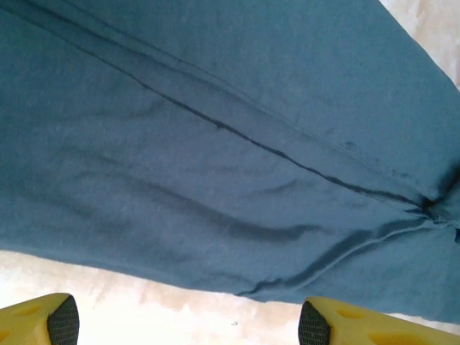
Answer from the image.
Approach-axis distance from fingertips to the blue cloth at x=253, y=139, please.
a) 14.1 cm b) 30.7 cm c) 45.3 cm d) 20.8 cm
a)
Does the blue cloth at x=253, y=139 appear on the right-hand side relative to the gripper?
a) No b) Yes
b)
